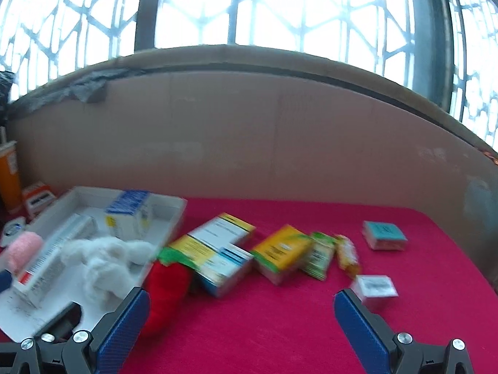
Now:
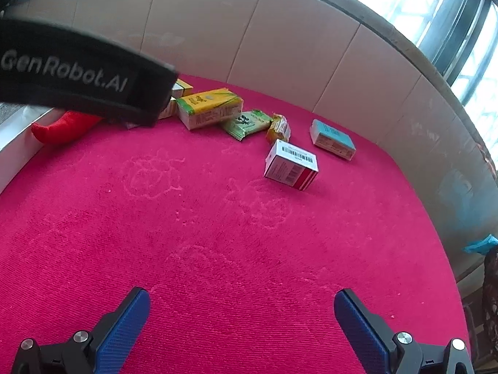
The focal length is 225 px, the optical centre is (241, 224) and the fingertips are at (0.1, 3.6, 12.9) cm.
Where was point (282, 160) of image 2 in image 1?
[371, 300]
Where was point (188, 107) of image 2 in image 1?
[271, 264]
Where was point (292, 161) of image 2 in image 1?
[378, 297]
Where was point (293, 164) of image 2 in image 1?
[379, 297]
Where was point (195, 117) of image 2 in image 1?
[280, 273]
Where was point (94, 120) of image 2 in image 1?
[178, 297]
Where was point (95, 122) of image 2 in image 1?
[180, 298]
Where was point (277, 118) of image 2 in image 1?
[339, 239]
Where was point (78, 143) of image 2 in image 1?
[173, 327]
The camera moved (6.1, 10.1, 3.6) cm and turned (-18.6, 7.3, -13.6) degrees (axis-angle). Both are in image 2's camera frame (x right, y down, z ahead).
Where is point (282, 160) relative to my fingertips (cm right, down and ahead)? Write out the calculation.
Match in image 1: (371, 300)
Lens distortion: too large to triangulate
Depth ≈ 21.9 cm
Right of the camera ≈ 4.1 cm
Down from the camera ≈ -6.4 cm
From the fingertips = (right, down, depth) - fingertips = (4.1, -6.4, 21.9) - (0.1, 3.6, 12.9) = (4.0, -10.0, 9.0) cm
Would the fingertips close on that exact spot? no
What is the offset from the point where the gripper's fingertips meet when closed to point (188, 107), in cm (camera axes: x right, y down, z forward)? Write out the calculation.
Match in image 1: (271, 264)
Lens distortion: too large to triangulate
Depth ≈ 23.1 cm
Right of the camera ≈ -6.2 cm
Down from the camera ≈ -13.6 cm
From the fingertips = (right, down, depth) - fingertips = (-6.2, -13.6, 23.1) - (0.1, 3.6, 12.9) = (-6.3, -17.2, 10.2) cm
Would the fingertips close on that exact spot? no
